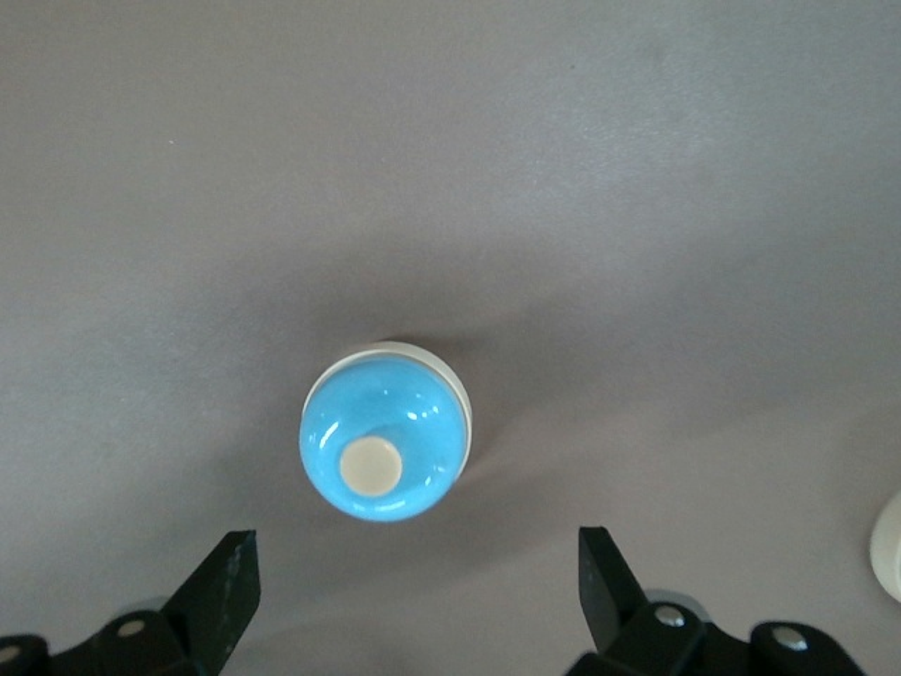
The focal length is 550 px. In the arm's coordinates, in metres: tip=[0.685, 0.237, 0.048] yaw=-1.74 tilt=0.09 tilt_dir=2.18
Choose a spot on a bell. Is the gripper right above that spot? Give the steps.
Bell: at (383, 437)
Where the gripper would land: (424, 509)
Gap right in the picture ≈ -0.012 m
Gap up in the picture ≈ 0.027 m
Picture right, in the arm's axes = (cos(yaw), sin(yaw)) = (cos(-1.74), sin(-1.74)) = (-0.168, -0.986)
Picture up, in the arm's axes = (-sin(yaw), cos(yaw)) = (0.986, -0.168)
Move = gap right × picture right + gap up × picture up = -0.012 × (-0.168, -0.986) + 0.027 × (0.986, -0.168) = (0.029, 0.007) m
Goal = tip + move = (0.685, 0.237) + (0.029, 0.007) = (0.714, 0.244) m
Length of the move = √(0.029² + 0.007²) = 0.030 m
Lined up (within 0.02 m)? 0.030 ≥ 0.02, so no
